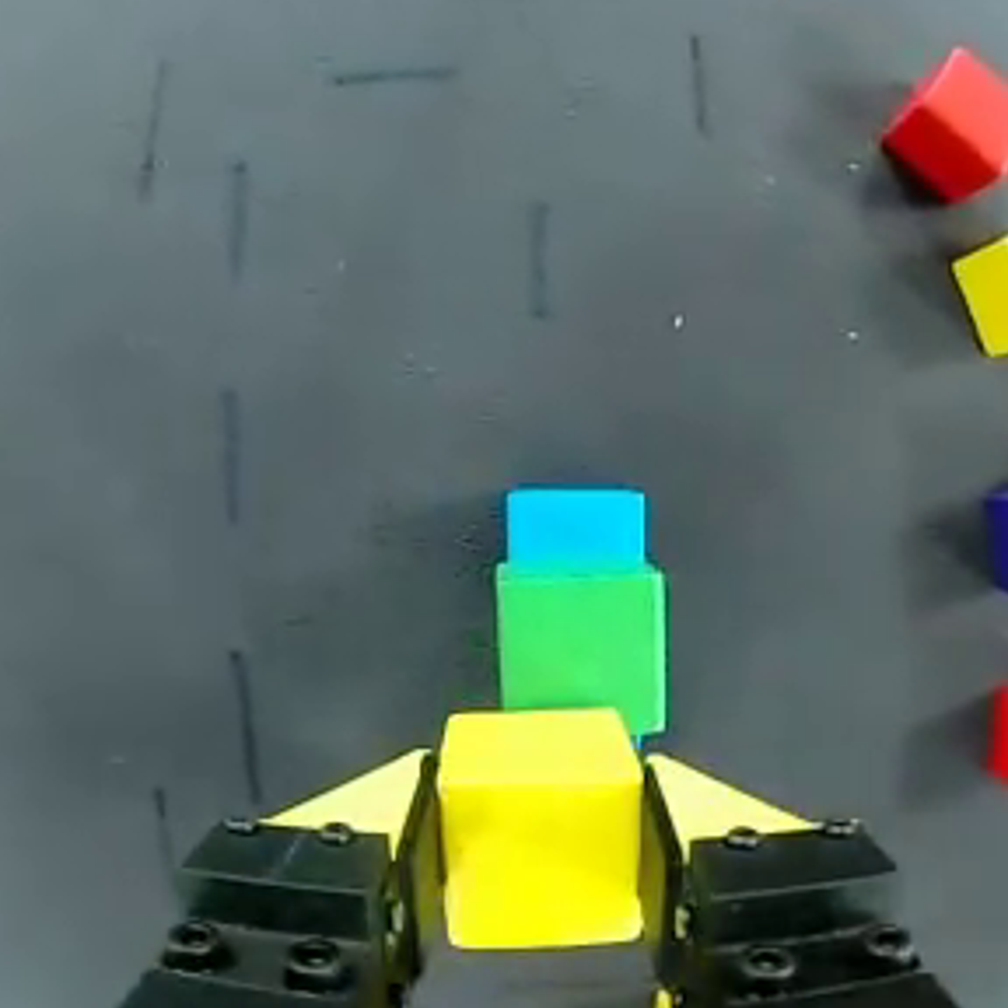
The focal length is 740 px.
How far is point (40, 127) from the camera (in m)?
0.182
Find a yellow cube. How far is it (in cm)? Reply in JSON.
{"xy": [540, 824], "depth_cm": 10.0}
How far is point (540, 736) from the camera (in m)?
0.115
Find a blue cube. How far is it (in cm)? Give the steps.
Pixel: (575, 526)
Edges: (505, 526), (645, 526)
Size in the image = 645 - 505 = 140 px
Physical size ≈ 3.0 cm
Distance from the camera = focal length * physical size / size in the image = 740 * 3.0 / 140 = 15.9 cm
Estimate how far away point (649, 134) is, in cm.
18.7
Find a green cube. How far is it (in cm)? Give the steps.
Pixel: (582, 638)
Edges: (502, 651), (663, 651)
Size in the image = 663 - 502 = 161 px
Physical size ≈ 2.9 cm
Distance from the camera = focal length * physical size / size in the image = 740 * 2.9 / 161 = 13.3 cm
